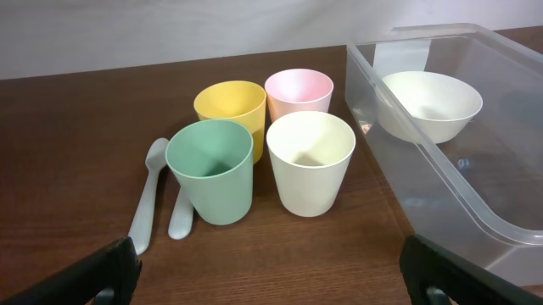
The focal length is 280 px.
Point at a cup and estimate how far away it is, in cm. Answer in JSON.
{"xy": [310, 138], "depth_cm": 27.8}
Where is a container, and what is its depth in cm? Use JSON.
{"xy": [478, 225], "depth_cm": 16.4}
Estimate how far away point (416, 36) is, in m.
0.38
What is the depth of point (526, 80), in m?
0.30
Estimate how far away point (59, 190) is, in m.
0.33
